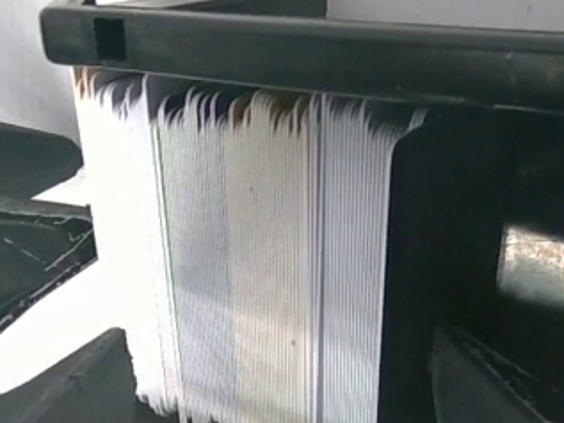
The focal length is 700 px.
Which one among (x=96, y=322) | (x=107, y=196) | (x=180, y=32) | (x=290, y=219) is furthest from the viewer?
(x=96, y=322)

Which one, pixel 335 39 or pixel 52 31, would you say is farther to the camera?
pixel 52 31

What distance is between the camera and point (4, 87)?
25.6cm

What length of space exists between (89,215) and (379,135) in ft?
0.318

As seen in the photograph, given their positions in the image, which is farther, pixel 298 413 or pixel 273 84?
pixel 298 413

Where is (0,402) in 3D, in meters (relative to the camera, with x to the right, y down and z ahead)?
(-0.041, 0.027, 0.098)

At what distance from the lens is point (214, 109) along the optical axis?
145 millimetres

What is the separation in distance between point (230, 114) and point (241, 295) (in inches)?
1.64

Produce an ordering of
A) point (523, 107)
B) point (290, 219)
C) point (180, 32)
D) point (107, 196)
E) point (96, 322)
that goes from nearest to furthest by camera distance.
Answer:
point (523, 107), point (180, 32), point (290, 219), point (107, 196), point (96, 322)

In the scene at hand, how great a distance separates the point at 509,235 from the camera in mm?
178

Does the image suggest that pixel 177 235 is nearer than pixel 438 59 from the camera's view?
No

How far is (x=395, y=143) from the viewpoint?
0.406 feet

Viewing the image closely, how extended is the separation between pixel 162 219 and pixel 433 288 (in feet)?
0.209

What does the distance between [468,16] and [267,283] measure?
8.2cm

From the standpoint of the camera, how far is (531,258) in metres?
0.177

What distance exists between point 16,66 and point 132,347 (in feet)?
0.398

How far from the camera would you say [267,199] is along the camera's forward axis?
145 mm

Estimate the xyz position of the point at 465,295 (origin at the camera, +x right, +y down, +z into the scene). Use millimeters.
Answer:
(43, 20, 163)

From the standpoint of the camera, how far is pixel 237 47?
0.362 feet

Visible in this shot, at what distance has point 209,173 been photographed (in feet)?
0.495

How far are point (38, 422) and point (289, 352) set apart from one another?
7.3 cm

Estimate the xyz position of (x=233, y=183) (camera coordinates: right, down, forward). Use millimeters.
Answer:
(-11, -6, 148)

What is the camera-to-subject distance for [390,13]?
181 mm
